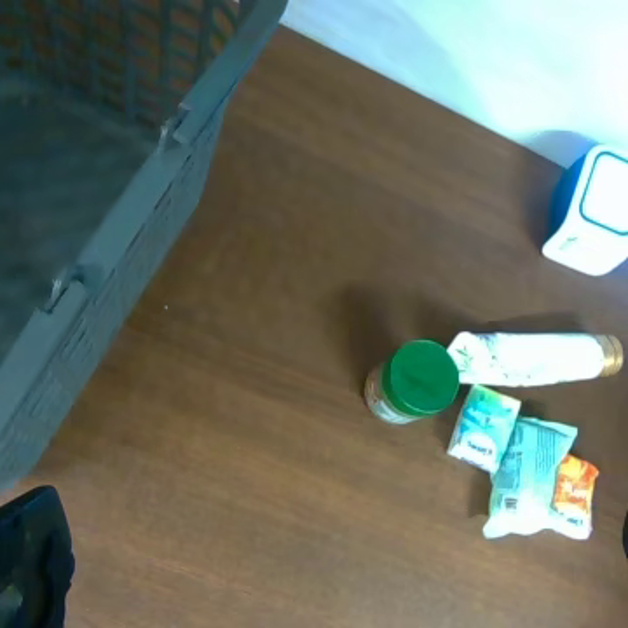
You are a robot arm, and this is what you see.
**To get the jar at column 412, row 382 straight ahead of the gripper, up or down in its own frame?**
down

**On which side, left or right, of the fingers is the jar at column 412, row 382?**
right

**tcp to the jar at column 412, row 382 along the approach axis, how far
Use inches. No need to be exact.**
about 14 inches

